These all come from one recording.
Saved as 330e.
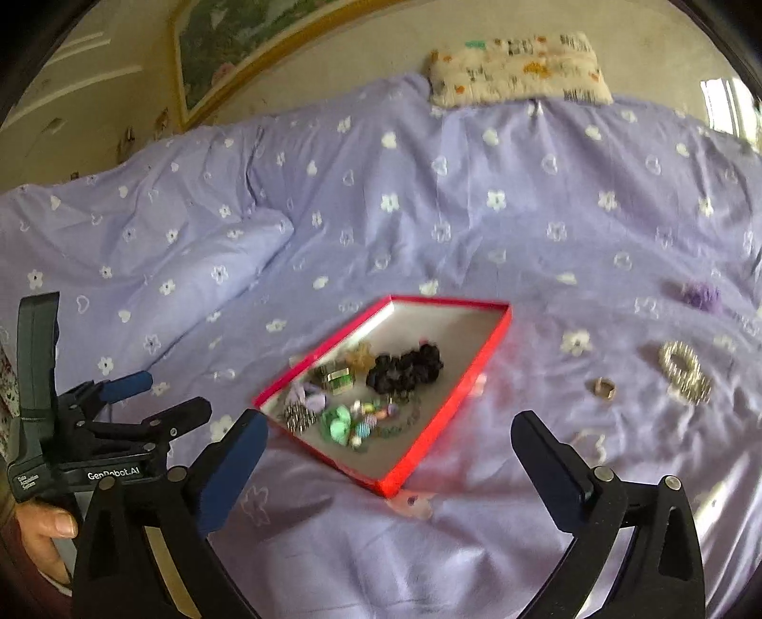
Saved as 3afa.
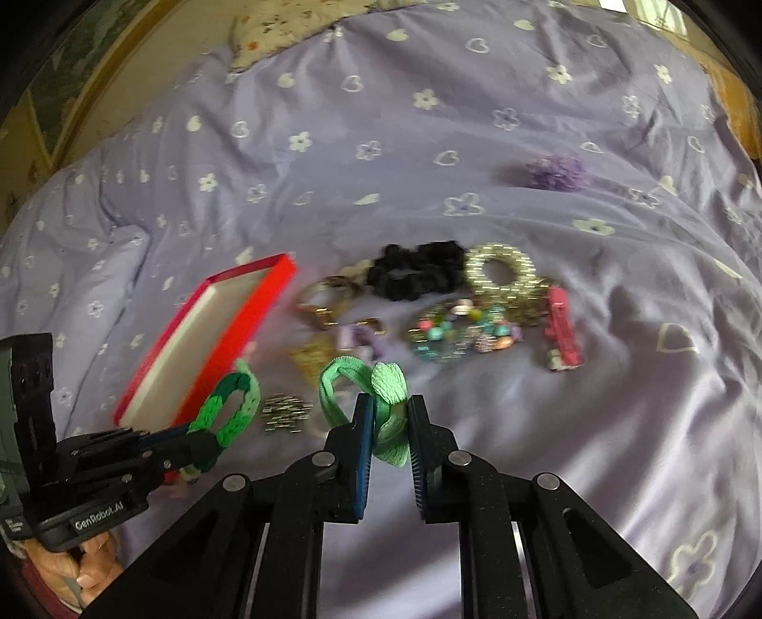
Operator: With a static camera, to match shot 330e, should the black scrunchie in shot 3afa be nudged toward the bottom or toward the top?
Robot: toward the bottom
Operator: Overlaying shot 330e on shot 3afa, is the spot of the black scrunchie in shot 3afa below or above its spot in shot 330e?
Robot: above
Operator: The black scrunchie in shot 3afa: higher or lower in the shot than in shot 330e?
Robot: higher
